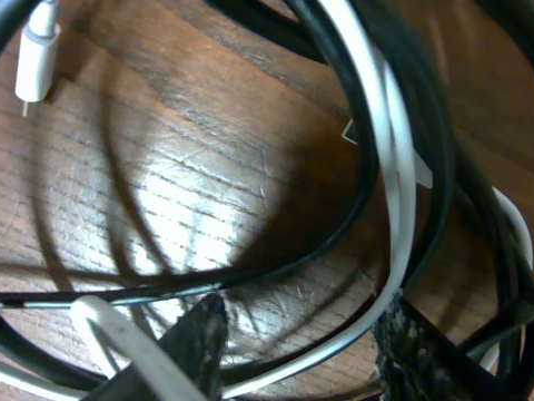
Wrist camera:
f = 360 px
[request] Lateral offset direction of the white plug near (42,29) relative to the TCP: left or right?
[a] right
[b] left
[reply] [b] left
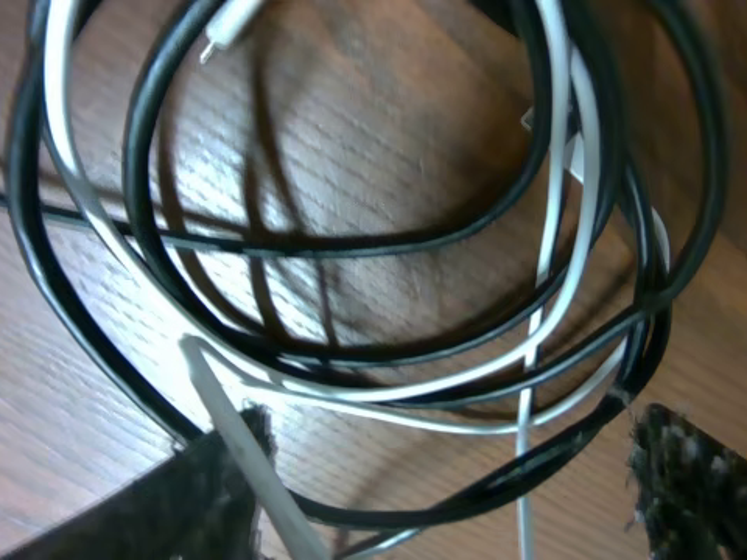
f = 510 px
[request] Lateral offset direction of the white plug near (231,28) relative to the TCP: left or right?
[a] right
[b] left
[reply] [b] left
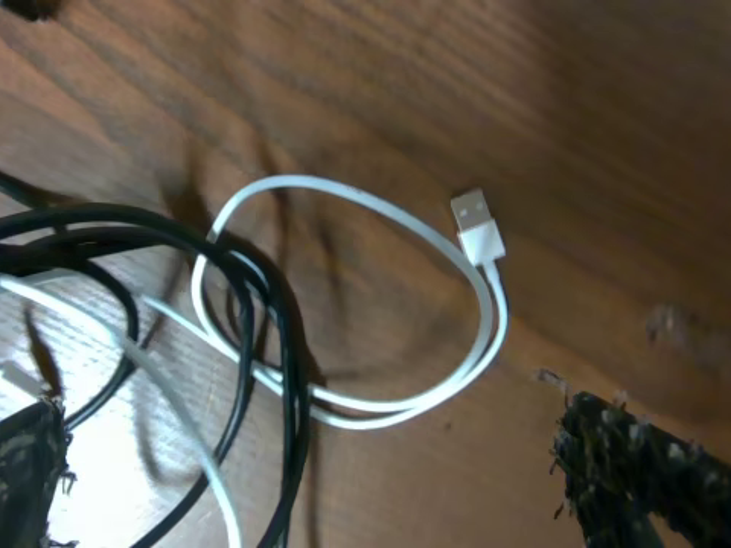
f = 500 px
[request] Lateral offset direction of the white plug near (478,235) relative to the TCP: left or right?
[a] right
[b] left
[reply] [a] right
